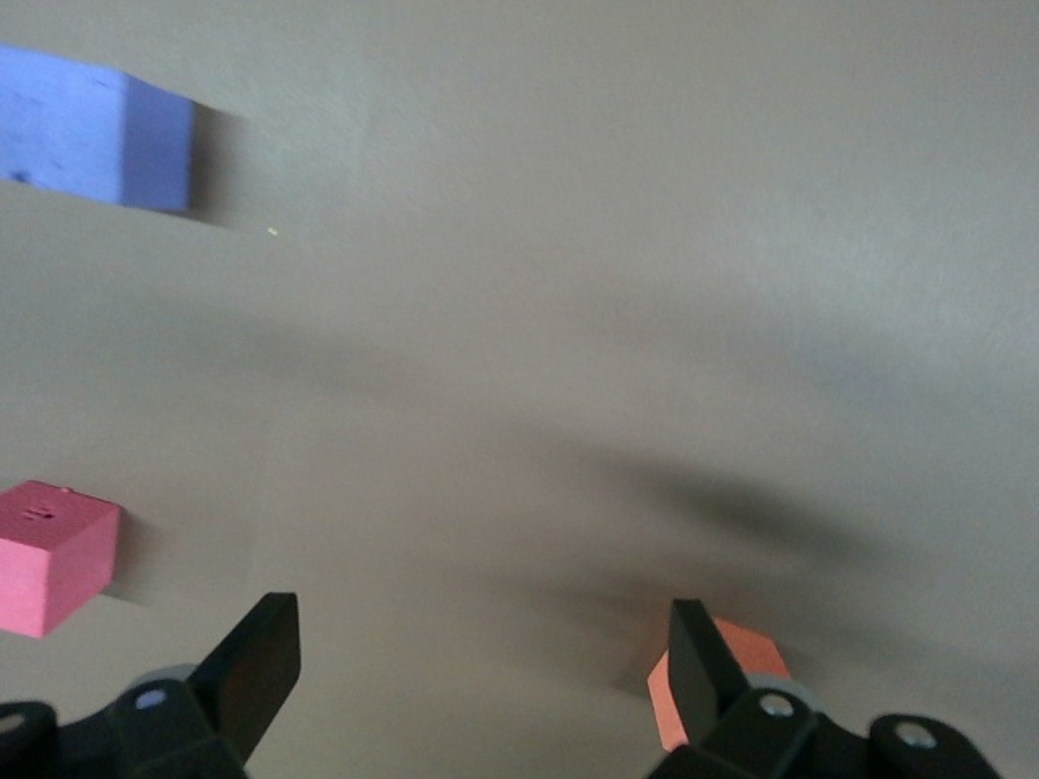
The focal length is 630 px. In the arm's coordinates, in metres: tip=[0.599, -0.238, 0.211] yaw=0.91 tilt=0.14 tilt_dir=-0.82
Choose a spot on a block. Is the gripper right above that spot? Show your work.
Block: pixel (59, 531)
Spot straight below the gripper: (515, 420)
Gap right in the image: about -0.263 m
Gap up in the image: about -0.054 m
Image right, in the arm's axes = (cos(yaw), sin(yaw)) = (cos(0.91), sin(0.91)) = (0.614, 0.790)
Image up, in the arm's axes = (-sin(yaw), cos(yaw)) = (-0.790, 0.614)
Move = gap right * image right + gap up * image up = -0.263 * (0.614, 0.790) + (-0.054) * (-0.790, 0.614) = (-0.119, -0.241) m
New position = tip + move = (0.599, -0.238) + (-0.119, -0.241) = (0.480, -0.479) m
Distance to move = sqrt((-0.119)^2 + (-0.241)^2) = 0.269 m
Lined up (within 0.02 m)? 0.269 >= 0.02, so no
